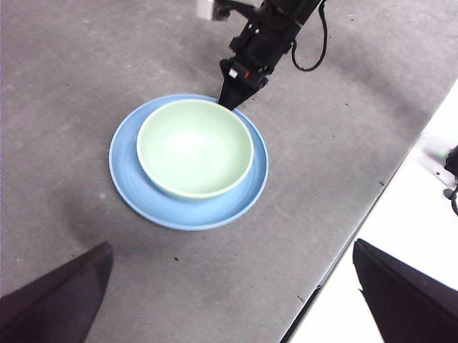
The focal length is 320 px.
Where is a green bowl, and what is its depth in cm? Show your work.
Pixel: (196, 150)
Edges: (137, 148), (253, 148)
Size in the image = 253 − 137 = 116 px
True size ≈ 15.3 cm
Depth = focal length × true size / size in the image = 320 × 15.3 / 116 = 42.2 cm
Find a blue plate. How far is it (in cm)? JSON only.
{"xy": [172, 212], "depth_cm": 41.9}
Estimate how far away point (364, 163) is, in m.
0.51
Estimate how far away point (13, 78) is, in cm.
54.0
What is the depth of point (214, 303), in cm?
38.1
